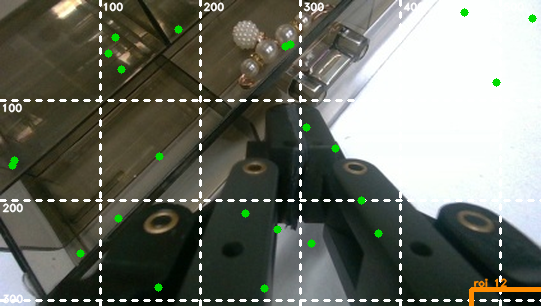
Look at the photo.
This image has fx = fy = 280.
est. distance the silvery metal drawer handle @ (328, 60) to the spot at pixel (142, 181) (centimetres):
9
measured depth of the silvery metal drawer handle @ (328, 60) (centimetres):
10
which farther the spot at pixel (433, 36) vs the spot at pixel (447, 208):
spot at pixel (433, 36)
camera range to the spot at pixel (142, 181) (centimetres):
11
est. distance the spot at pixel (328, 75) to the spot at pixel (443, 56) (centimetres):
6
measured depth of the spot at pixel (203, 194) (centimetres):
11
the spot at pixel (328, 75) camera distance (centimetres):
10
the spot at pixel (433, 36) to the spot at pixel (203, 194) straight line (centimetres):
12
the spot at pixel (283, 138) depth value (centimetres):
8
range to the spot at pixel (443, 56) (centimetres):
12
